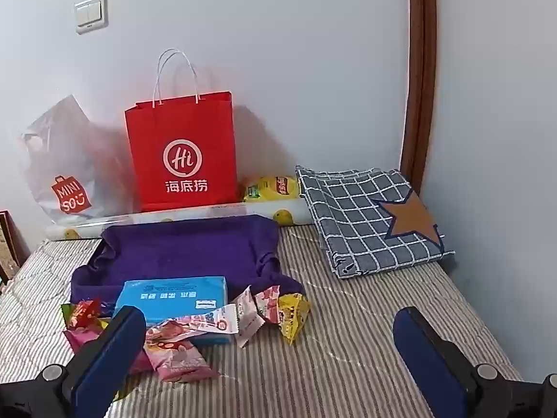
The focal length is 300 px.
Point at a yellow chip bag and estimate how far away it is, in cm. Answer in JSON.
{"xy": [292, 306], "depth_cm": 37.4}
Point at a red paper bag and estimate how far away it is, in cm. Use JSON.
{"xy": [182, 140], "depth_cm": 57.2}
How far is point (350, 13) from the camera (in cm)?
55.3
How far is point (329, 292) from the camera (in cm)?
46.4
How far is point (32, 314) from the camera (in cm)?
38.7
